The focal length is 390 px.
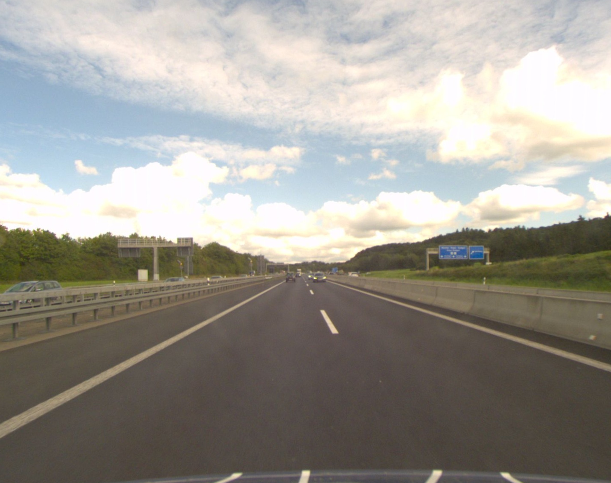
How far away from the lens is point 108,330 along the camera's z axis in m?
11.8

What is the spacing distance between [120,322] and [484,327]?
481 inches

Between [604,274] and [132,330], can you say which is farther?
[604,274]

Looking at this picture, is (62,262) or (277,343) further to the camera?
(62,262)

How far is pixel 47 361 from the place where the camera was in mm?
7815

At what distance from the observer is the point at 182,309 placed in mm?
18360

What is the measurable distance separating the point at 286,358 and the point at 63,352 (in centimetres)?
535

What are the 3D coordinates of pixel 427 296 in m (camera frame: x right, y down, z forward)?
(5.38, 2.44, 16.96)

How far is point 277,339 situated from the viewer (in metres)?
9.62

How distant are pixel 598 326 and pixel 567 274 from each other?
3504cm

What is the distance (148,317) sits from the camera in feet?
50.5

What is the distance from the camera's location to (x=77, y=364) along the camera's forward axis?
7.42 meters

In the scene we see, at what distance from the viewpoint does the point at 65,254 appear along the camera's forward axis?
79.9 metres

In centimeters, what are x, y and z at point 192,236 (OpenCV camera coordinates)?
(-2147, -69, 7407)

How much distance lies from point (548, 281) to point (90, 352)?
41.4m

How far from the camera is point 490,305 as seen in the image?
37.0 ft

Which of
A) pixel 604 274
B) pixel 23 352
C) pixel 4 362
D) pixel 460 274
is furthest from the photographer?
pixel 460 274

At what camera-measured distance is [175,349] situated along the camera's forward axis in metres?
8.52

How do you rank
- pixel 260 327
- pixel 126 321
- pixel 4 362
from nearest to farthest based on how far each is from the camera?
pixel 4 362 → pixel 260 327 → pixel 126 321

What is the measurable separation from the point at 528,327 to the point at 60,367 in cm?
1020

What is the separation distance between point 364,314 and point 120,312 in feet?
37.4

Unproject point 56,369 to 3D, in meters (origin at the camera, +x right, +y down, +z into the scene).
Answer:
(-4.63, 2.38, 7.03)

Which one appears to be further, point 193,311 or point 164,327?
point 193,311
